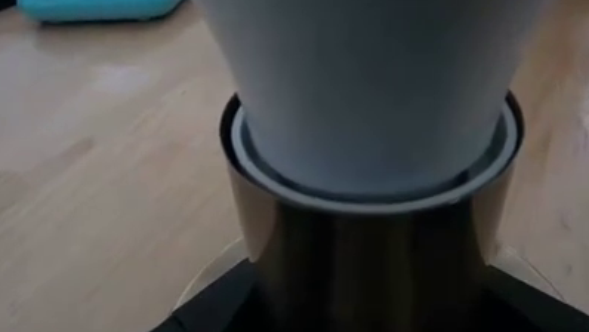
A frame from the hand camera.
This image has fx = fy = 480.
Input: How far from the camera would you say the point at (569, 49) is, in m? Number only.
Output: 0.223
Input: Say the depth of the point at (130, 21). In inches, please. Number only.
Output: 12.3
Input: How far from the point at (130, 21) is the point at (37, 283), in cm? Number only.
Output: 20.9
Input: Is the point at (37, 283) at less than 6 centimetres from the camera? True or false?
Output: false
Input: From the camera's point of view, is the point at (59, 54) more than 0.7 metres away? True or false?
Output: false
